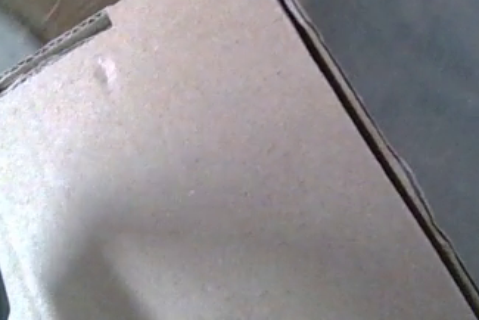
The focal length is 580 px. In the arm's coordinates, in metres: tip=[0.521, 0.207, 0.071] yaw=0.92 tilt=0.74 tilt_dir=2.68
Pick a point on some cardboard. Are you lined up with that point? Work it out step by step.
Cardboard: pixel (182, 192)
Spot straight below the gripper: (266, 285)
Offset right in the picture ~ -0.016 m
Offset up in the picture ~ 0.016 m
Picture right, in the arm's axes = (cos(yaw), sin(yaw)) = (cos(0.92), sin(0.92)) = (0.606, 0.796)
Picture up, in the arm's axes = (-sin(yaw), cos(yaw)) = (-0.796, 0.606)
Move = offset right * picture right + offset up * picture up = -0.016 * (0.606, 0.796) + 0.016 * (-0.796, 0.606) = (-0.022, -0.003) m
Goal = tip + move = (0.521, 0.207) + (-0.022, -0.003) = (0.499, 0.204) m
Length of the move = sqrt((-0.022)**2 + (-0.003)**2) = 0.022 m
Lined up (within 0.02 m)? 0.022 >= 0.02, so no
